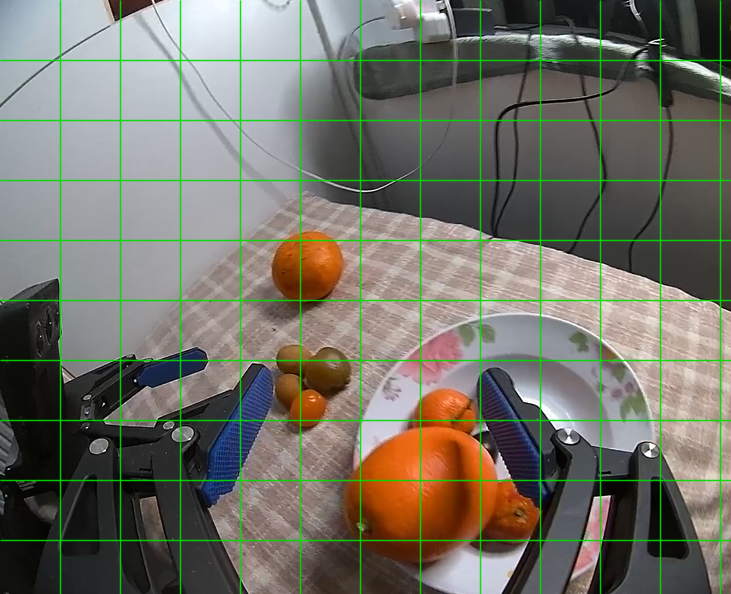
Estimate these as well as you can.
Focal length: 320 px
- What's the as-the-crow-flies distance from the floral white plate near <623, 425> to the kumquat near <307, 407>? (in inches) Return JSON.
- {"result_in": 8.3}
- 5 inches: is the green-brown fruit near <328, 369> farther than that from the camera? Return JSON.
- {"result": true}
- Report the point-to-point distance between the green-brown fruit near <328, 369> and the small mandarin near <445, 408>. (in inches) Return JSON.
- {"result_in": 3.7}
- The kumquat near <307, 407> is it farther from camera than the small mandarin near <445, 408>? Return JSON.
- {"result": true}
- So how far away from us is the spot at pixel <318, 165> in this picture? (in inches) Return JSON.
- {"result_in": 20.0}
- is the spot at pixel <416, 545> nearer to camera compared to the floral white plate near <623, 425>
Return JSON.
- {"result": true}
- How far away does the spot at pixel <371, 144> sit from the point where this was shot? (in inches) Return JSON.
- {"result_in": 20.8}
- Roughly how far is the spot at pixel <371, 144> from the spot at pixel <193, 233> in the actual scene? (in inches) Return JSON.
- {"result_in": 13.5}
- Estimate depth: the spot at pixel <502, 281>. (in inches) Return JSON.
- {"result_in": 10.5}
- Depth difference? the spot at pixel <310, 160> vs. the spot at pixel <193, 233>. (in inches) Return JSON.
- {"result_in": 4.0}
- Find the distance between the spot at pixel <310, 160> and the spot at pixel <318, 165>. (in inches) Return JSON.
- {"result_in": 0.8}
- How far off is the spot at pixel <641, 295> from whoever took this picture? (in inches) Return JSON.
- {"result_in": 7.9}
